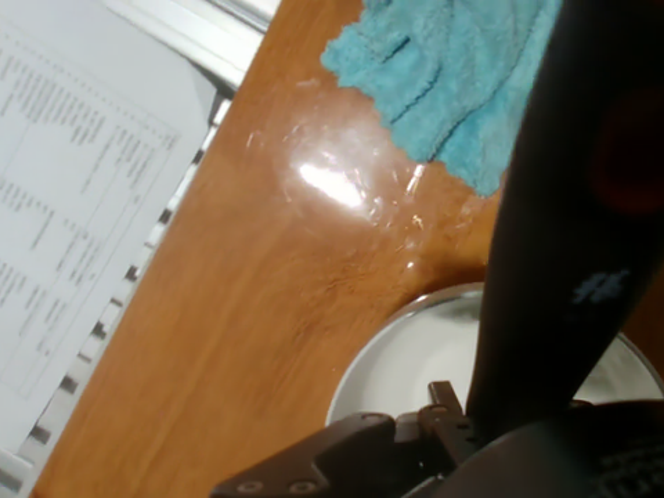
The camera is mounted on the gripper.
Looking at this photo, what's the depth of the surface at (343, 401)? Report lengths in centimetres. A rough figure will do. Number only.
34
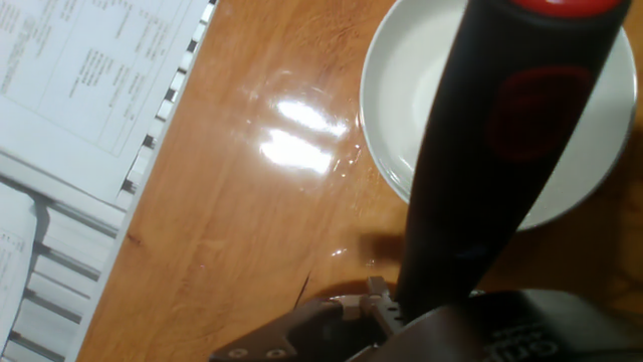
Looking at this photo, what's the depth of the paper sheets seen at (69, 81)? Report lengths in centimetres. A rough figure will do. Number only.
41
